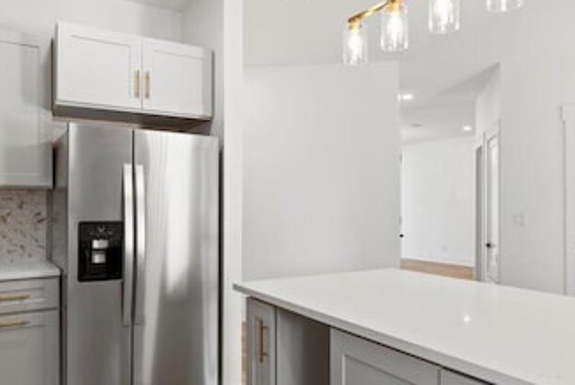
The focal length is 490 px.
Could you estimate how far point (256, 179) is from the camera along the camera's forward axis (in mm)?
4236

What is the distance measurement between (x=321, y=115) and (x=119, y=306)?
2.38m

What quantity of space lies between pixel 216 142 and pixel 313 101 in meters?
1.52

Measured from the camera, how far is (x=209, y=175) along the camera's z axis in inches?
118

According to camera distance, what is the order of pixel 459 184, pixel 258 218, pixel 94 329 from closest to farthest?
pixel 94 329, pixel 258 218, pixel 459 184

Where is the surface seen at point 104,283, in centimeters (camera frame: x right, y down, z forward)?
(-97, 49, 267)

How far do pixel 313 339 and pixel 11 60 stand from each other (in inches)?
92.4

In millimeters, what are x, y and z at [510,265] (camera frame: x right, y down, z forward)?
(2214, 723, 4747)

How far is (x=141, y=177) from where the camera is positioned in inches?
109

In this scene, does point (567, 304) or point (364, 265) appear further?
point (364, 265)

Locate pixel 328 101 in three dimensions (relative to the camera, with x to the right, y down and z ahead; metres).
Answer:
(0.37, -0.80, 4.29)

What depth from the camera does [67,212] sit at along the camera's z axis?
8.56ft

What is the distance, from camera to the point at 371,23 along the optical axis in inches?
160

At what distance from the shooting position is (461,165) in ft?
31.5

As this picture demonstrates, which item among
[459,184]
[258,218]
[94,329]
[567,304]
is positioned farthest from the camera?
[459,184]

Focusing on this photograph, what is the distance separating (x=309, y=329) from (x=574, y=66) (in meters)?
3.73

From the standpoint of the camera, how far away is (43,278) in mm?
2668

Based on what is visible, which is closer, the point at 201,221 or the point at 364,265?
the point at 201,221

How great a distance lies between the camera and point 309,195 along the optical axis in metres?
4.26

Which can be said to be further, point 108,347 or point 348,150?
point 348,150

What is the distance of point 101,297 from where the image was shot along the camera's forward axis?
105 inches

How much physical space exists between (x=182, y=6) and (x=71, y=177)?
166 cm

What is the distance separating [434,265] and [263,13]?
7444 mm
